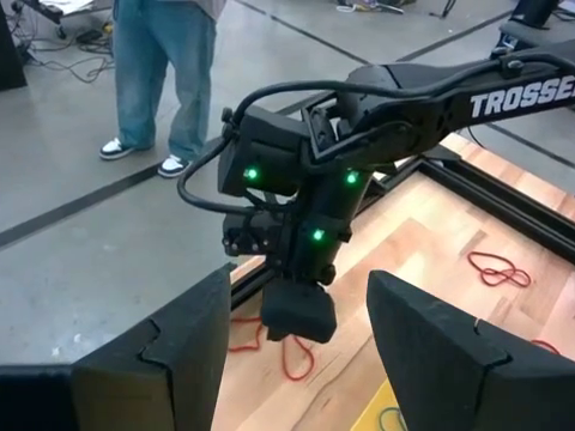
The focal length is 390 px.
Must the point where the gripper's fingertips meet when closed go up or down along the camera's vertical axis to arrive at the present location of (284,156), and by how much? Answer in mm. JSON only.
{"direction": "up", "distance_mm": 67}

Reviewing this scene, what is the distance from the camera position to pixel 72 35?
8.764ft

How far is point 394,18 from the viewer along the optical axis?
12.972 ft

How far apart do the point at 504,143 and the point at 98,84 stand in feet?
8.42

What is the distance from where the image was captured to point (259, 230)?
351 mm

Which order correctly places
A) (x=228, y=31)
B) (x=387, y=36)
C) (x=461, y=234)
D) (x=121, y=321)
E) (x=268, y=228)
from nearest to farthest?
(x=268, y=228), (x=461, y=234), (x=121, y=321), (x=228, y=31), (x=387, y=36)

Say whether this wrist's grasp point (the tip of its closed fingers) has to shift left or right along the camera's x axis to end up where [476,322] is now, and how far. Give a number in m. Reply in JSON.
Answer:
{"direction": "right", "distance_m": 0.032}

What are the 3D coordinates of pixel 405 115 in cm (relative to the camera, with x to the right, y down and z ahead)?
(8.5, -7.3, 28.8)

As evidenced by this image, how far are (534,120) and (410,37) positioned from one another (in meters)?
1.40

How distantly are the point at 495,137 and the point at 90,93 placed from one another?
8.300 feet

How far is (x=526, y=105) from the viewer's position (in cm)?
30.9

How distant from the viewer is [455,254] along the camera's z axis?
1.861 feet

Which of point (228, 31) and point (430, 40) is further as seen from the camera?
point (430, 40)

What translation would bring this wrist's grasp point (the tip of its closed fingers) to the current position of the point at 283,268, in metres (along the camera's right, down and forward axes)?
(-0.008, 0.029, 0.250)

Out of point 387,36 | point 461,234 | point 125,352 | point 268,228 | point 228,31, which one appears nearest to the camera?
point 125,352

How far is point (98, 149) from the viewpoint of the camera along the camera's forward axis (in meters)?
1.90

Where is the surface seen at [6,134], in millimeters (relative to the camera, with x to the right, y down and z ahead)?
(-1427, -411, 1876)

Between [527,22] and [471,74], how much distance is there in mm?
830

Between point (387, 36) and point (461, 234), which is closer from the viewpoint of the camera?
point (461, 234)

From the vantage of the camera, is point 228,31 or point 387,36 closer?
point 228,31

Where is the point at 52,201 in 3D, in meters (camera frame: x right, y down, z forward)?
(-1.021, -0.060, 1.615)

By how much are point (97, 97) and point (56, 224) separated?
1012 mm

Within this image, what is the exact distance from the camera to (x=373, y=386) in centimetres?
40.9

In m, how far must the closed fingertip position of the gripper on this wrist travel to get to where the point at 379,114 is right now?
0.21

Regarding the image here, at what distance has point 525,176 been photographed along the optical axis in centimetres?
73.7

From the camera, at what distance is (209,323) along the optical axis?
78 mm

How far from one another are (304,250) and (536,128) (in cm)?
296.3
